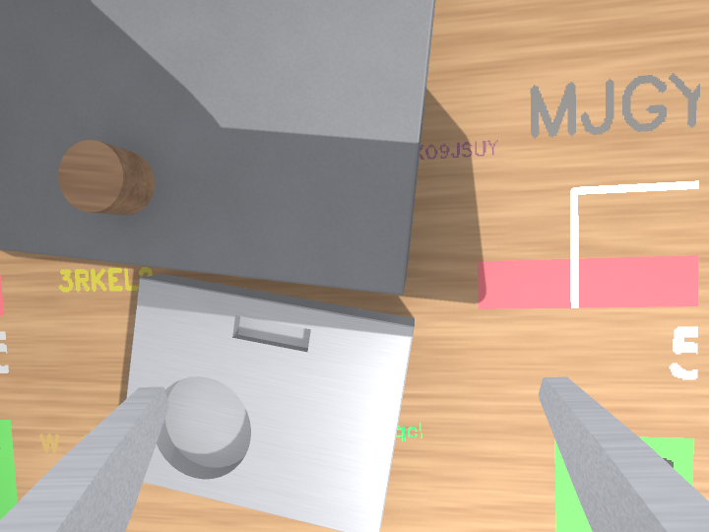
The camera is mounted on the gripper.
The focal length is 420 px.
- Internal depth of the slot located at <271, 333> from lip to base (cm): 0.5
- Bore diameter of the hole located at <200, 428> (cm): 3.9
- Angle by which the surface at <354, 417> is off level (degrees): 0
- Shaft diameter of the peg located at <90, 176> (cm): 1.8
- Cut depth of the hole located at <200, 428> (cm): 0.8
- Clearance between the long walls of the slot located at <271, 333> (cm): 0.8
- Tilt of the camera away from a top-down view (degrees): 9
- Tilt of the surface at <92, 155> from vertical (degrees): 90
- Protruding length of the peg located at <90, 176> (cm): 1.3
